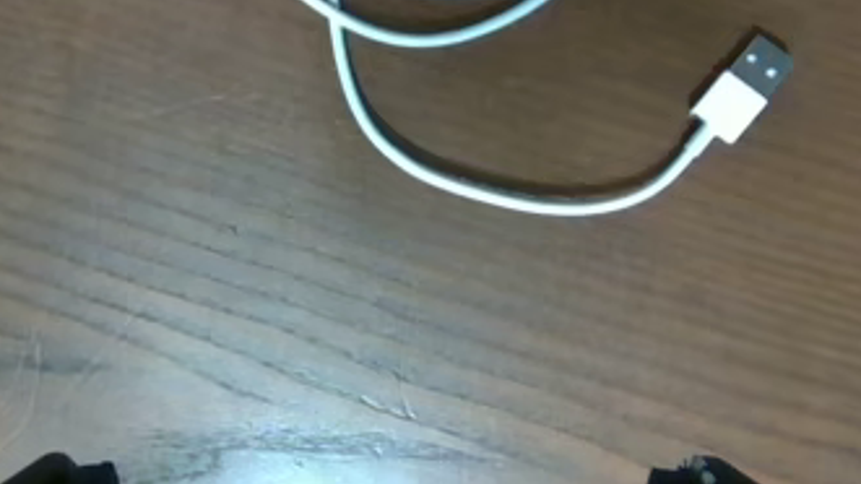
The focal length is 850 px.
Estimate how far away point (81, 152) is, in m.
0.216
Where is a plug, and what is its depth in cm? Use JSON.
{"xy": [732, 102], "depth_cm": 21.4}
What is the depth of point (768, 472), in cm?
22.9
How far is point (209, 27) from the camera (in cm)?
21.4
